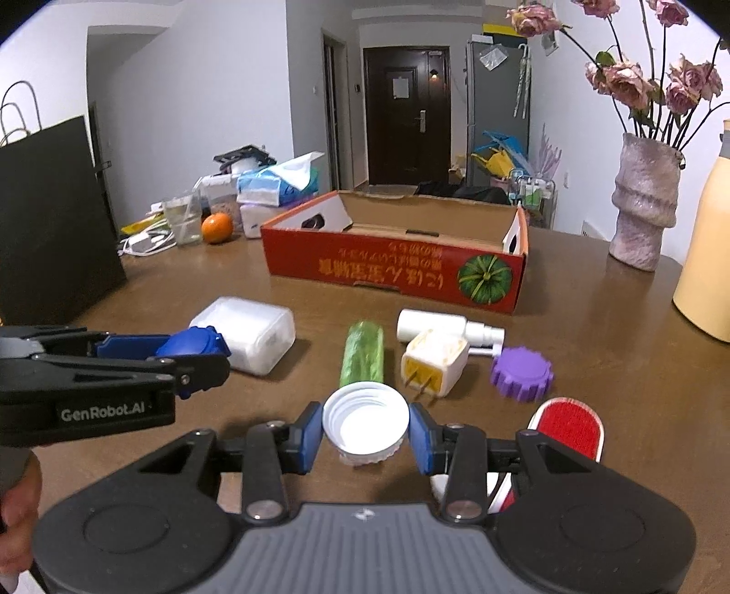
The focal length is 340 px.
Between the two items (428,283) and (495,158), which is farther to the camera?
(495,158)

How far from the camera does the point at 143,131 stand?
257.2 centimetres

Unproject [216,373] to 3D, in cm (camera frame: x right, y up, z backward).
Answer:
(-7.9, -2.3, -16.7)

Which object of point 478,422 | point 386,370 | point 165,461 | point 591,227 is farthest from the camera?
point 591,227

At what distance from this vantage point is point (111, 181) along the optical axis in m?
2.96

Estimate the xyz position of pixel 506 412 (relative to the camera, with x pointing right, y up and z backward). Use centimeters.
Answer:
(10.8, -6.3, -24.0)

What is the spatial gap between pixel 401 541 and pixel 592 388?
0.920ft

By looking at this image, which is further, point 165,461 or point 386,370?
point 386,370

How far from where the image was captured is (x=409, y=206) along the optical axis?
0.55m

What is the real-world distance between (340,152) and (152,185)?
7.309ft

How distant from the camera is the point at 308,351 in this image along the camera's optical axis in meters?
0.31

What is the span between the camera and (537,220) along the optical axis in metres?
1.84

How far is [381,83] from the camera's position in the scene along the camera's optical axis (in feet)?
12.30

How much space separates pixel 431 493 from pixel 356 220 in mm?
517

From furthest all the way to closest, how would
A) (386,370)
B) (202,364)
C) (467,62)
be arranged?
1. (467,62)
2. (386,370)
3. (202,364)

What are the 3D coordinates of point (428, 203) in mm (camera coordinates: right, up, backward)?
(104, 212, -536)

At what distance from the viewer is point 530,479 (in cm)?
6.6

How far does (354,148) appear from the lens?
400.7cm

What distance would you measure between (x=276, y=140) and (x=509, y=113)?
2.03m

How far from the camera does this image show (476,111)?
2377mm

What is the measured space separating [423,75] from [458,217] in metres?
4.46

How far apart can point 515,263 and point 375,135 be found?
470.4cm

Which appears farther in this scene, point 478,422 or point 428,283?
point 428,283
